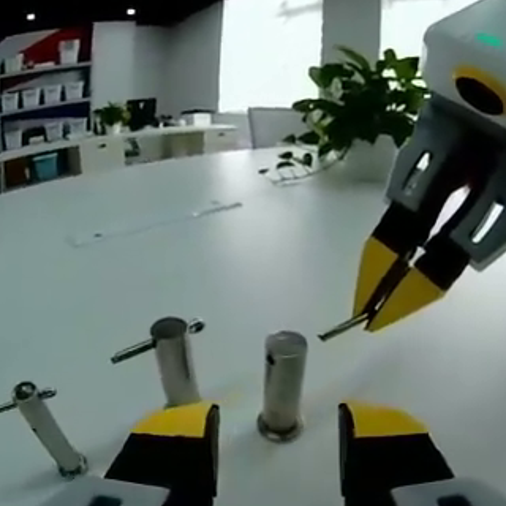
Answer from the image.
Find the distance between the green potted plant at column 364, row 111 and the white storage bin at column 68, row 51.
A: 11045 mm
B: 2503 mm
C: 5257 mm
C: 5257 mm
